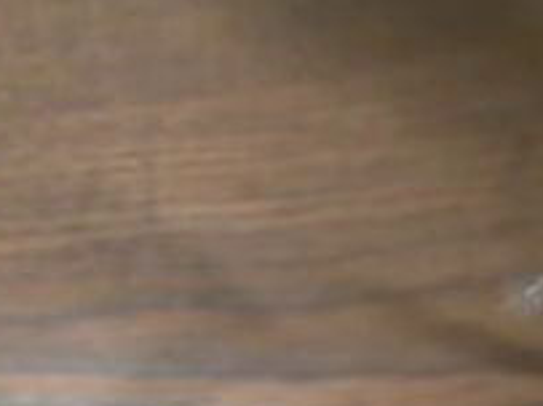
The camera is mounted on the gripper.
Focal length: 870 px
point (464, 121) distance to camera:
33.7cm
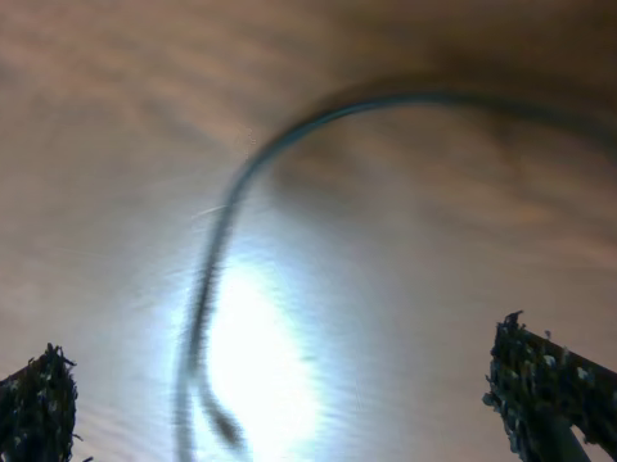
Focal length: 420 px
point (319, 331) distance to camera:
18.1cm
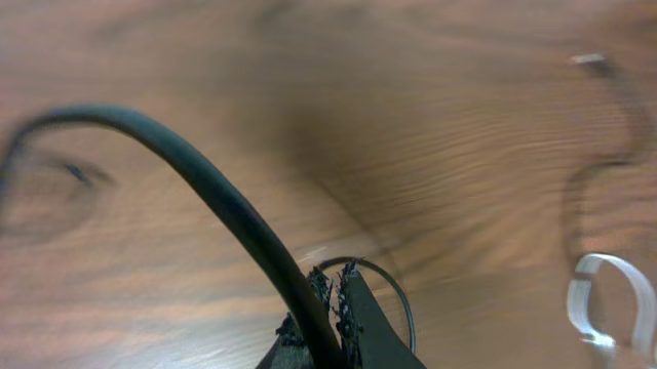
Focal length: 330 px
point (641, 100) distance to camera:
42.6cm
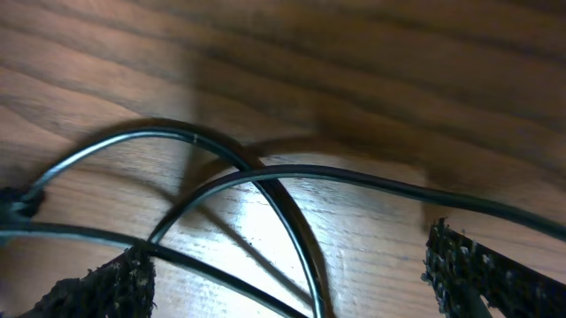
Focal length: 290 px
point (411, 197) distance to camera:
9.9cm
